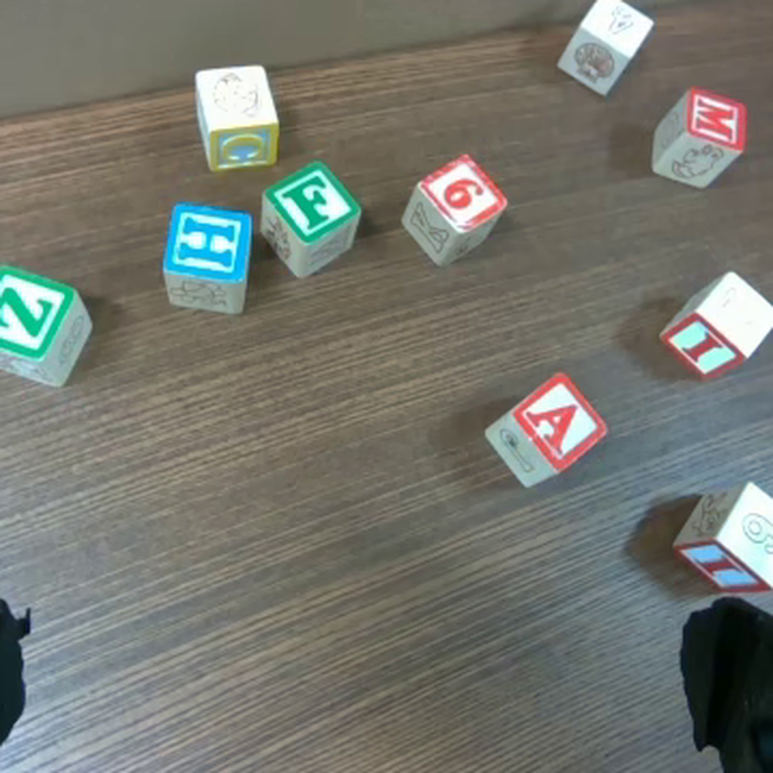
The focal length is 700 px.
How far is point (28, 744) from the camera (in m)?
0.231
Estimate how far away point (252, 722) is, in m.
0.243
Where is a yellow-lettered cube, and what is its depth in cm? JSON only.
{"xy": [239, 119], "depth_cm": 29.0}
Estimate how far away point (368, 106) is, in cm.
34.0
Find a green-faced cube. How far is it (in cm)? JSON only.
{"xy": [310, 213], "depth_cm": 27.9}
